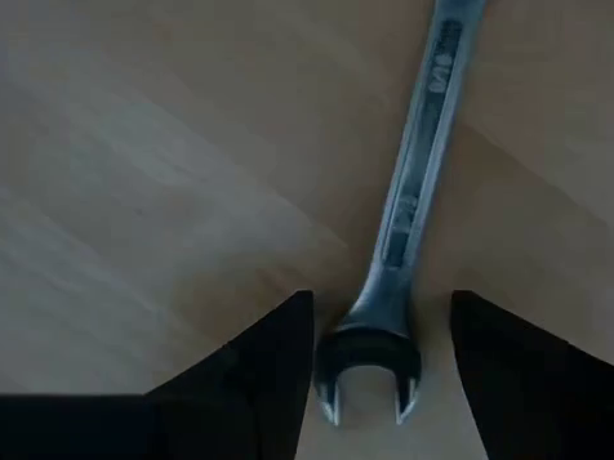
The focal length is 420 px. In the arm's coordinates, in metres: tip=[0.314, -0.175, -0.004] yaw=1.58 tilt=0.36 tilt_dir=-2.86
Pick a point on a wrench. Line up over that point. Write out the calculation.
Wrench: at (409, 220)
Going straight down, the gripper lands at: (381, 305)
Offset right in the image ~ 0.007 m
Offset up in the image ~ 0.022 m
Image right, in the arm's axes = (cos(yaw), sin(yaw)) = (cos(1.58), sin(1.58)) = (-0.009, 1.000)
Image up, in the arm's axes = (-sin(yaw), cos(yaw)) = (-1.000, -0.009)
Move = offset right * image right + offset up * image up = 0.007 * (-0.009, 1.000) + 0.022 * (-1.000, -0.009) = (-0.022, 0.007) m
Goal = tip + move = (0.314, -0.175) + (-0.022, 0.007) = (0.292, -0.168) m
Distance to move = sqrt((-0.022)**2 + 0.007**2) = 0.023 m
Lined up to begin with (within 0.02 m)? 0.023 >= 0.02, so no
